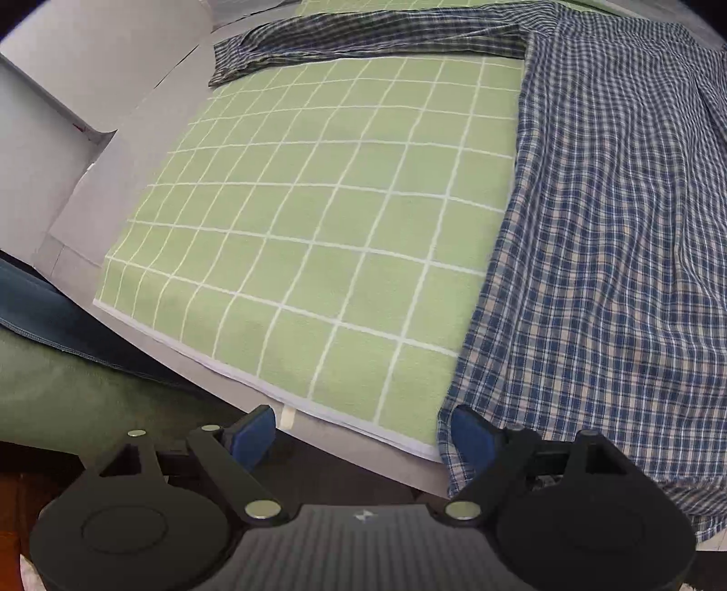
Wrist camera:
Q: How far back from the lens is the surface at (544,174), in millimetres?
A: 197 mm
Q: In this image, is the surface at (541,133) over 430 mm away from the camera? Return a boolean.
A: false
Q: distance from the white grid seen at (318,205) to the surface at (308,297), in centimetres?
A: 7.3 cm
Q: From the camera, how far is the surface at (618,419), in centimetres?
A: 14.5 cm
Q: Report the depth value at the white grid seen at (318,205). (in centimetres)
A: 23.3 cm
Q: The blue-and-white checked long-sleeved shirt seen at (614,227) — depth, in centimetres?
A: 17.2 cm
